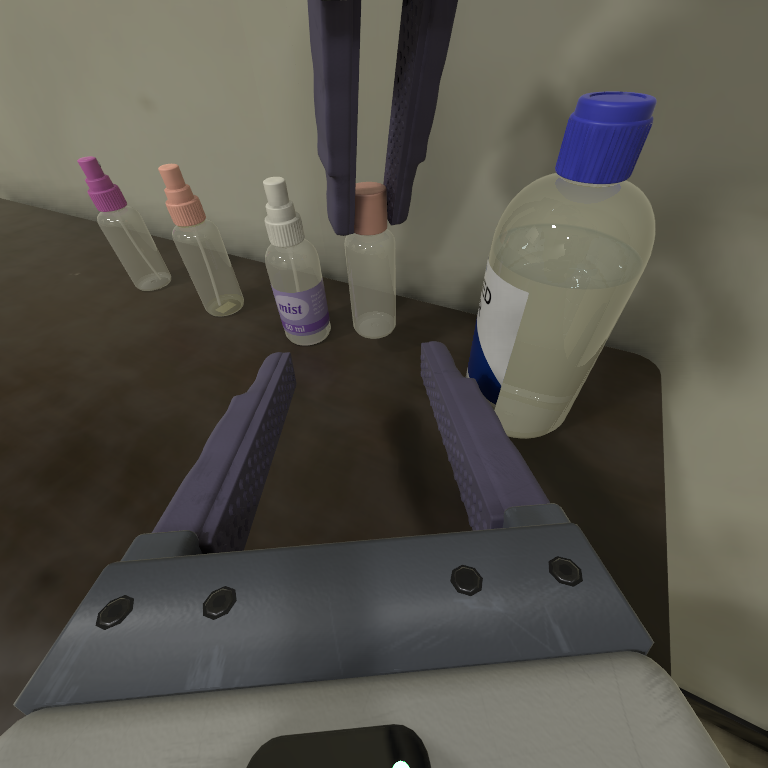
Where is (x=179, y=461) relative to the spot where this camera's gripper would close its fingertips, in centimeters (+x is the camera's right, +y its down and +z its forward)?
(-11.1, 5.6, 4.8)

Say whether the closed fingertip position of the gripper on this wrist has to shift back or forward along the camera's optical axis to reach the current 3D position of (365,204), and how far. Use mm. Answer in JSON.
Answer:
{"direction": "forward", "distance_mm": 28}

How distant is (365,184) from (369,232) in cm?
2.6

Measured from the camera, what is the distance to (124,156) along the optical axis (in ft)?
1.28

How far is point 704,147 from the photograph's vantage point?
189 millimetres

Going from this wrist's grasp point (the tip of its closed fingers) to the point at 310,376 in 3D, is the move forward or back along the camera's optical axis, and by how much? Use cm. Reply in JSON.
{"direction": "forward", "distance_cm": 9.5}

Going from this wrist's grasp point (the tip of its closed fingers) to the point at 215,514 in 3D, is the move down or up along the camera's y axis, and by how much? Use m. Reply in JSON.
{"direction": "down", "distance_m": 0.039}

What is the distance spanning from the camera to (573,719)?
39mm

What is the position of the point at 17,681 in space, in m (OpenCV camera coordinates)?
(-0.149, 0.121, 0.145)

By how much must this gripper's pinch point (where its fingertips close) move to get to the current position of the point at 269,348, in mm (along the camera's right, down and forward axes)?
(-79, -19, 118)

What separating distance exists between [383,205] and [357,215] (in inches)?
0.61

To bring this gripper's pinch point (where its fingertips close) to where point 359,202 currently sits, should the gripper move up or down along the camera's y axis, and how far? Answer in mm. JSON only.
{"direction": "up", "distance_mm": 89}

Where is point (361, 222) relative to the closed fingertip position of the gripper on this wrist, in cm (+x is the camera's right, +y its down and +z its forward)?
(0.0, -8.2, 3.6)

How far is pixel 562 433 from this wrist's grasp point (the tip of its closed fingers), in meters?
0.14

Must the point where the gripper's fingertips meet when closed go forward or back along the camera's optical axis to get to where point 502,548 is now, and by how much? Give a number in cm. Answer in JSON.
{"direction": "back", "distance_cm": 10.9}

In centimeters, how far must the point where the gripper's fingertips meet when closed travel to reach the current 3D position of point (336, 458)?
7.2

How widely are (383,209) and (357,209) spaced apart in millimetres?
15

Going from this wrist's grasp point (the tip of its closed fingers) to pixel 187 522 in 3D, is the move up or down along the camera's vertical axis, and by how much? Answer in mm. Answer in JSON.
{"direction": "down", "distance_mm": 40}

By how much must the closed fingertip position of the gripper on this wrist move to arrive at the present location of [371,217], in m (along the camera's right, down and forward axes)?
(0.005, -0.084, 0.033)

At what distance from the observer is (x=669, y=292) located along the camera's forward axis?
0.24 metres
